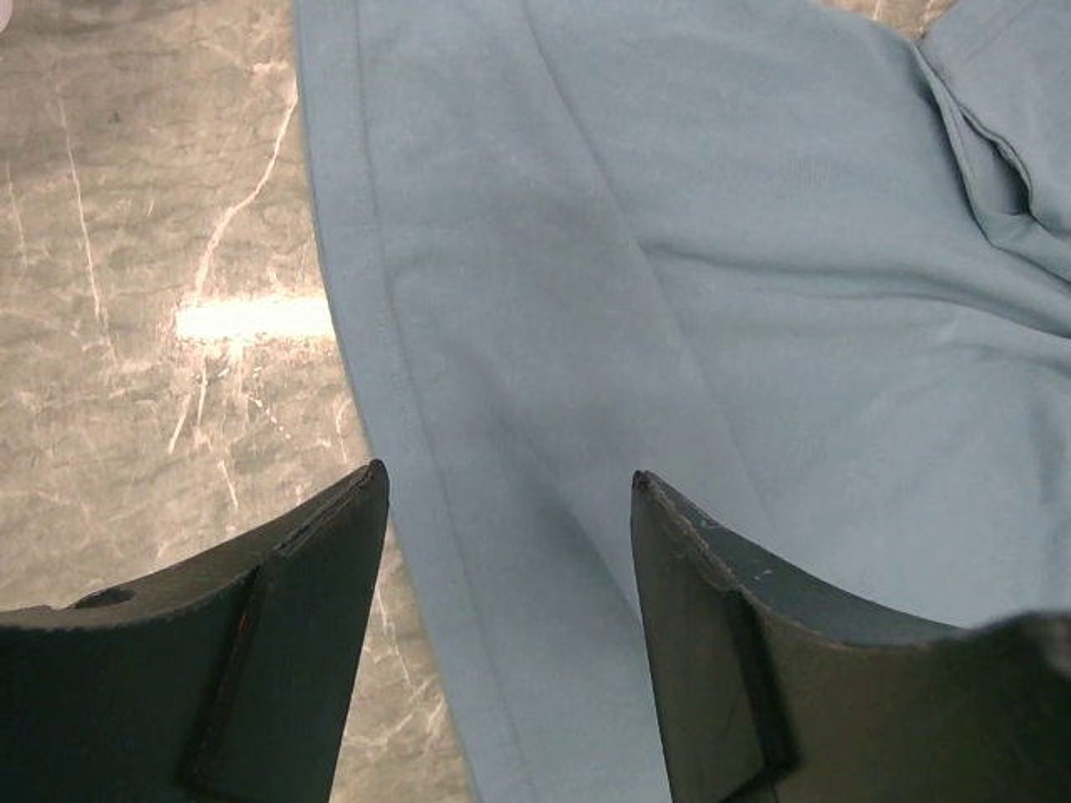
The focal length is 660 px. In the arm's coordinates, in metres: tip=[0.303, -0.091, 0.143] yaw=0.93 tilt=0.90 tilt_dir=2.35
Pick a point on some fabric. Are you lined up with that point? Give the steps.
Fabric: at (738, 250)
Going straight down, the gripper lands at: (465, 448)
Gap right in the picture: about 0.121 m
Gap up in the picture: about 0.090 m
Picture right, in the arm's axes = (cos(yaw), sin(yaw)) = (cos(0.93), sin(0.93)) = (0.598, 0.802)
Picture up, in the arm's axes = (-sin(yaw), cos(yaw)) = (-0.802, 0.598)
Move = gap right * picture right + gap up * picture up = 0.121 * (0.598, 0.802) + 0.090 * (-0.802, 0.598) = (0.000, 0.151) m
Goal = tip + move = (0.303, -0.091) + (0.000, 0.151) = (0.303, 0.060) m
Length of the move = sqrt(0.000^2 + 0.151^2) = 0.151 m
Lined up (within 0.02 m)? 0.151 >= 0.02, so no
